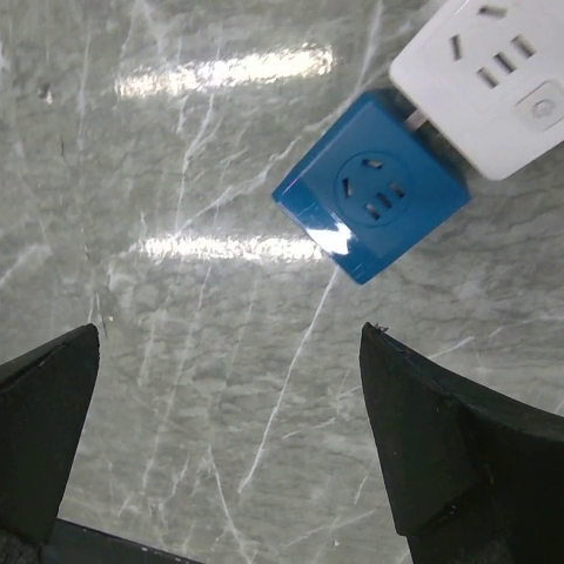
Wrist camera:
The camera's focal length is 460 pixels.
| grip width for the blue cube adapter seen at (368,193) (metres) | 0.058 |
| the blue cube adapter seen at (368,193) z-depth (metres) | 0.188 |
